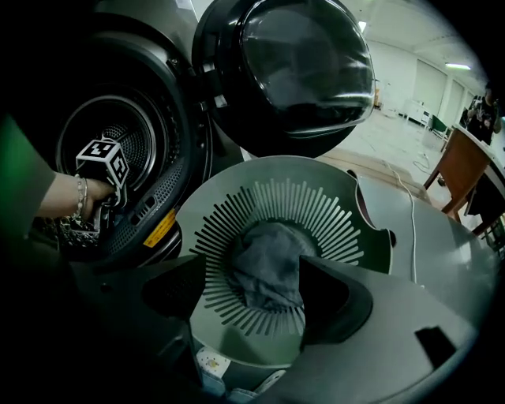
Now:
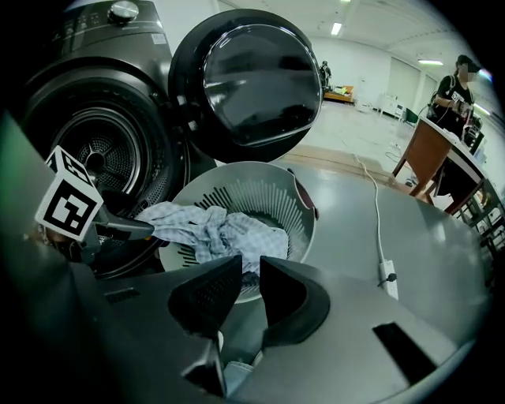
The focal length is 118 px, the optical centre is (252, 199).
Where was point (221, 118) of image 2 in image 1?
[263, 94]
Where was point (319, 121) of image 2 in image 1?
hidden
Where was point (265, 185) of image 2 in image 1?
[307, 189]
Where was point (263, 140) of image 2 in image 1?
[313, 129]
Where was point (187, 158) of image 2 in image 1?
[209, 146]
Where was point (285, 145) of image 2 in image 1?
[329, 142]
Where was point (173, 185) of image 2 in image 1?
[189, 179]
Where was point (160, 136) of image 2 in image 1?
[177, 115]
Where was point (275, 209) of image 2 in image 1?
[313, 219]
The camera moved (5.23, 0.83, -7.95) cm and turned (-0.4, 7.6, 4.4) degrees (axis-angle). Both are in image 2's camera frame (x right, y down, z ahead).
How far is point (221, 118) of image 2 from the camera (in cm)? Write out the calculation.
Same point in image 1: (263, 94)
Lens distortion: too large to triangulate
Estimated depth ≈ 22.4 cm
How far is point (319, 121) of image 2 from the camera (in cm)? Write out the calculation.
Same point in image 1: hidden, so can't triangulate
Estimated depth ≈ 196.5 cm
